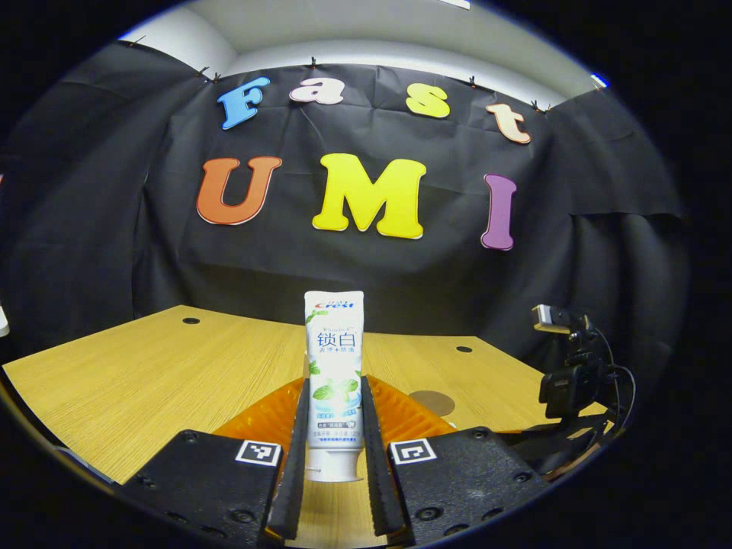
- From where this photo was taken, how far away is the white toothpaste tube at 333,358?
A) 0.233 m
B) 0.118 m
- B
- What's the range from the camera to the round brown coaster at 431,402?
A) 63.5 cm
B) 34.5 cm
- B
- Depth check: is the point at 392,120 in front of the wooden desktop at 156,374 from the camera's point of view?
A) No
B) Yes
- A
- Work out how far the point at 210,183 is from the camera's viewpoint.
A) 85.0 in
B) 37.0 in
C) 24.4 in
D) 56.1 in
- C
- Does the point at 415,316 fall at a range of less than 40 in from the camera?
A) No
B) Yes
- B
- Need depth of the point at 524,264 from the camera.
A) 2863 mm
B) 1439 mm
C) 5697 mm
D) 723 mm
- D
